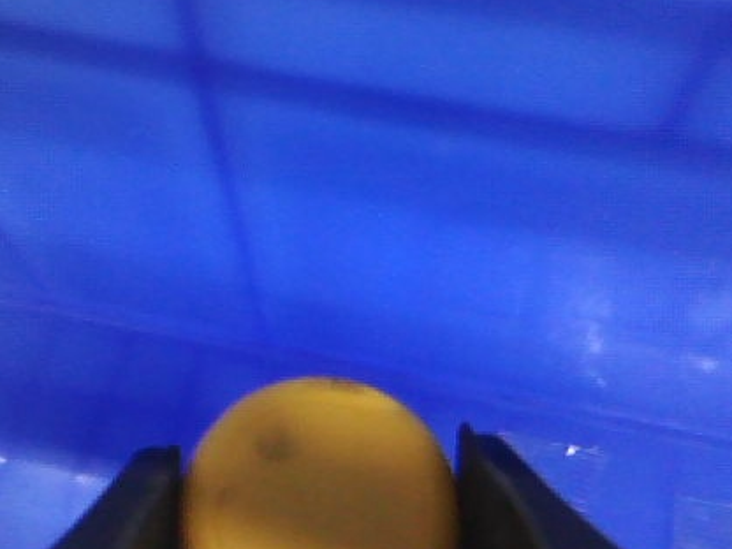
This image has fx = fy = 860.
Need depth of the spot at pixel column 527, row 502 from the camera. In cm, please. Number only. 9.3
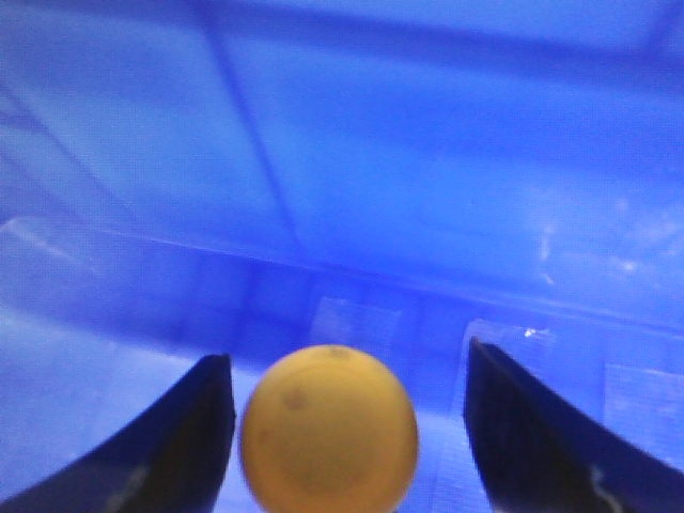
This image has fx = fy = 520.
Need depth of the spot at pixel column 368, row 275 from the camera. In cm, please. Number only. 18.7
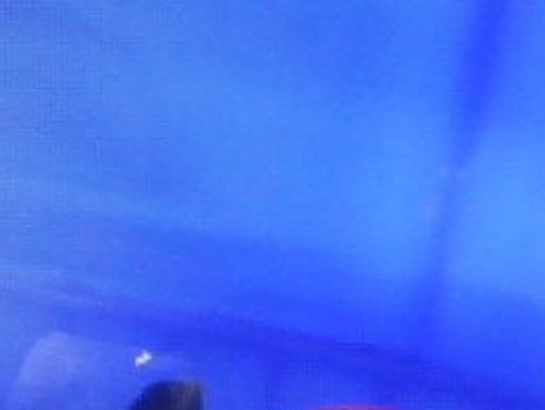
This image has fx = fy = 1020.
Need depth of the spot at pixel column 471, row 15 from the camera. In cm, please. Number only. 9.2
